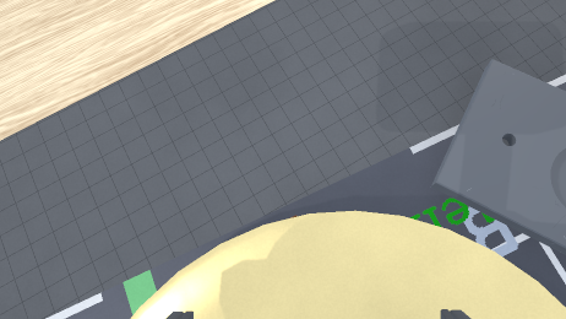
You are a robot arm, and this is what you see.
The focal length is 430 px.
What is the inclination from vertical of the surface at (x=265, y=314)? Approximately 69 degrees
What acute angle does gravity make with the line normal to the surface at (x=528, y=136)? Approximately 0 degrees
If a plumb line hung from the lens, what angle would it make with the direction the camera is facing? Approximately 16 degrees
